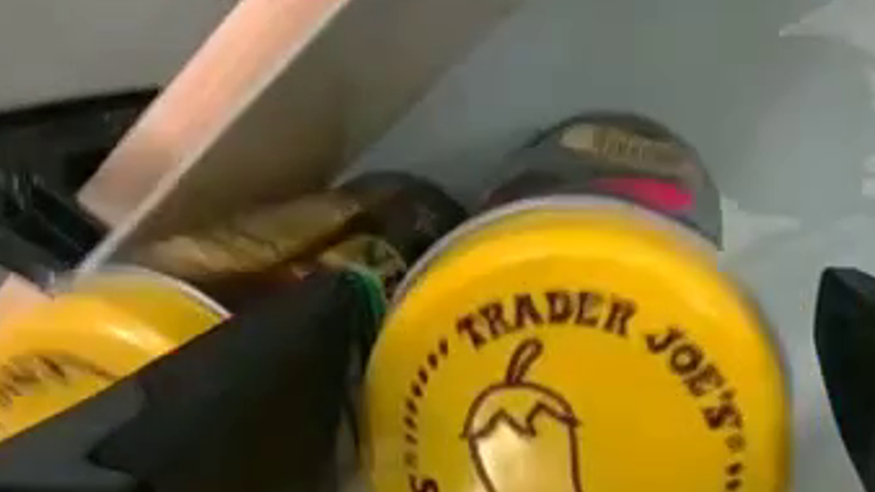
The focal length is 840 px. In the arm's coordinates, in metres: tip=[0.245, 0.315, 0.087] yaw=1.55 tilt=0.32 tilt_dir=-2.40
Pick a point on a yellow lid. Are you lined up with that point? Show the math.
Yellow lid: at (573, 405)
Where the gripper would land: (593, 312)
Gap right in the image ≈ 0.003 m
Gap up in the image ≈ 0.001 m
Image right, in the arm's axes = (cos(yaw), sin(yaw)) = (cos(1.55), sin(1.55)) = (0.021, 1.000)
Image up, in the arm's axes = (-sin(yaw), cos(yaw)) = (-1.000, 0.021)
Move = gap right × image right + gap up × image up = 0.003 × (0.021, 1.000) + 0.001 × (-1.000, 0.021) = (-0.001, 0.003) m
Goal = tip + move = (0.245, 0.315) + (-0.001, 0.003) = (0.244, 0.318) m
Length of the move = √((-0.001)² + 0.003²) = 0.003 m
Lined up (within 0.02 m)? 0.003 < 0.02, so yes
